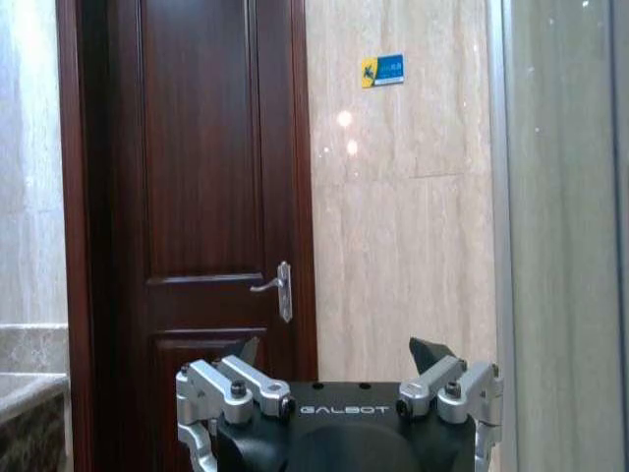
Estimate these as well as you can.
Could you estimate how far pixel [126, 399] is from the camera in centimetres? Just the number. Answer: 115.5
I'm trying to tell which is farther from the camera, pixel [518, 425] or pixel [205, 52]. Answer: pixel [205, 52]
Verify: pixel [467, 258] has smaller depth from the camera than pixel [289, 219]. True or false? Answer: True.
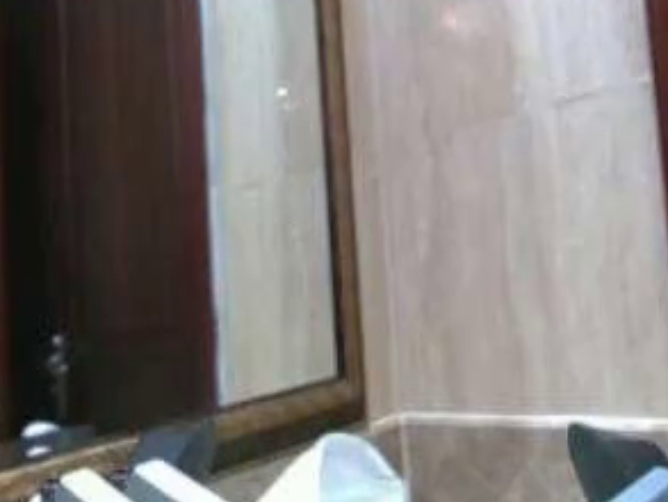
Could you estimate how far pixel [329, 409] is from the camera in centimetres? Just the number. Answer: 90.1
I'm trying to tell which is farther from the camera, pixel [74, 99] or pixel [411, 487]. Answer: pixel [74, 99]
Verify: pixel [461, 352] has smaller depth from the camera than pixel [181, 329]. True or false? Answer: True.
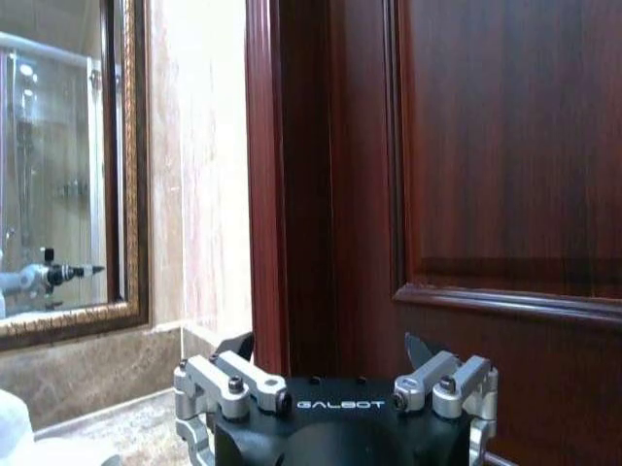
Could you estimate how far pixel [248, 55] is from the camera in centimetres? Just the number. Answer: 51.9
I'm trying to tell which is farther from the camera, pixel [86, 404] or pixel [554, 437]. Answer: pixel [86, 404]
Verify: pixel [155, 284] has smaller depth from the camera than pixel [373, 186]. True or false? Answer: False.
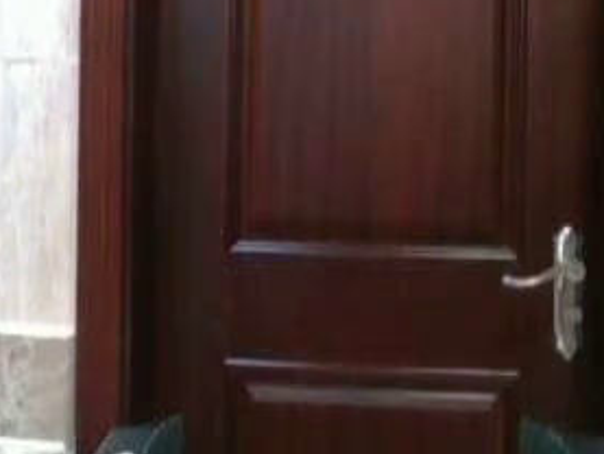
Could you estimate how far pixel [476, 73] is from the camera in centimetres? Just the number. Answer: 107.5
